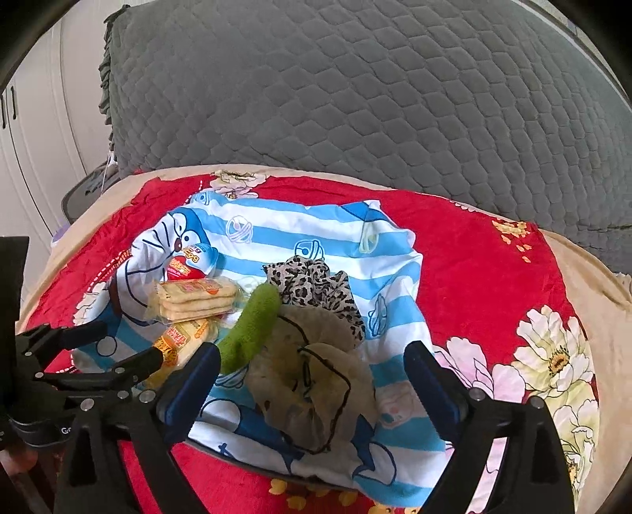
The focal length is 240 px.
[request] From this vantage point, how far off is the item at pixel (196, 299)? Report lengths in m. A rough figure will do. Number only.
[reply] 0.19
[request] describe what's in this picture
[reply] A black two-jaw gripper reaches over a bed with a red floral cover, where packaged snacks, a fuzzy green item, a leopard-print fabric piece and a crumpled beige item lie on a blue and white striped cartoon cloth.
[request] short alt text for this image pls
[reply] Gripper over assorted items on a bed
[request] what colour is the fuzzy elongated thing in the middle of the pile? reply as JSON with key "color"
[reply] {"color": "green"}
